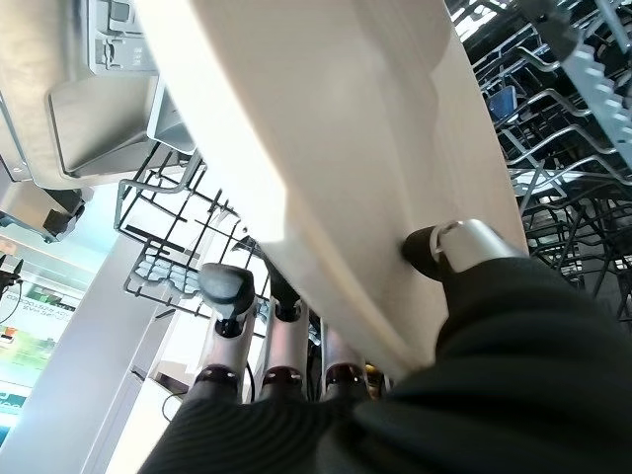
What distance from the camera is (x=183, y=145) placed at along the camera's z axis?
0.943 ft

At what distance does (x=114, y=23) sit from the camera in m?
0.224

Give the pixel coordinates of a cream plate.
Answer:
(365, 148)

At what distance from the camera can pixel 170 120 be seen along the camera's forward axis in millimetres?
282

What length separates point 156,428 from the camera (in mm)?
985
